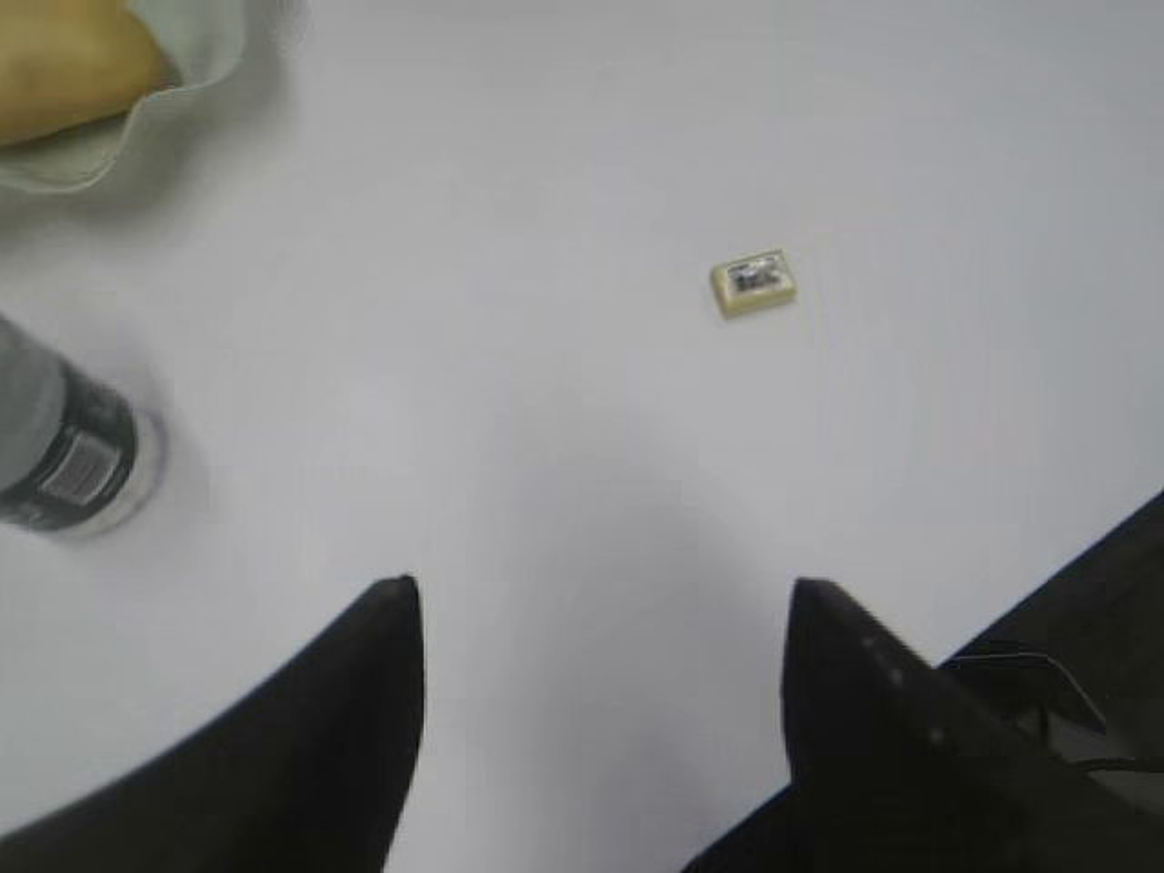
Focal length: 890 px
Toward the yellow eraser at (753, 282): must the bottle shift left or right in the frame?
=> Right
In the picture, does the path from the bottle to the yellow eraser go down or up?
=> Up
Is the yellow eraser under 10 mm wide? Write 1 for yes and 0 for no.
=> 0
